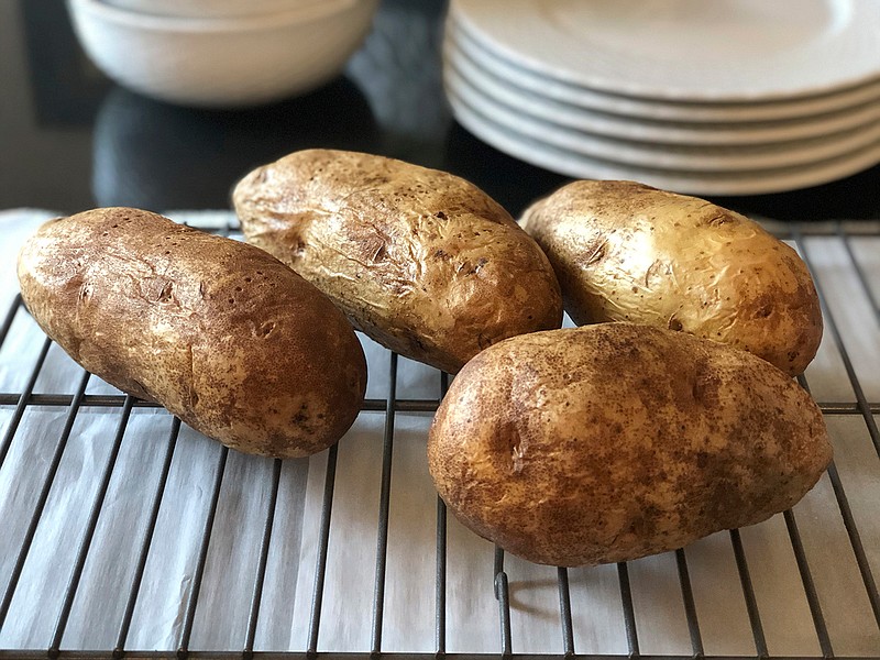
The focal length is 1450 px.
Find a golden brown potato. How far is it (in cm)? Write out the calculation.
Position in the image: (619, 441)
Opposite edges: (428, 451), (824, 435)
Span in pixels = √((824 - 428)² + (451 - 435)²) = 396 px
Physical span ≈ 12.0 cm
Distance from the camera = focal length · physical span / span in pixels = 1450 · 12.0 / 396 = 43.9 cm
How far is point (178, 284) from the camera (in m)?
0.49
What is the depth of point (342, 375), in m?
0.49
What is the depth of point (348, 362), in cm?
48.9
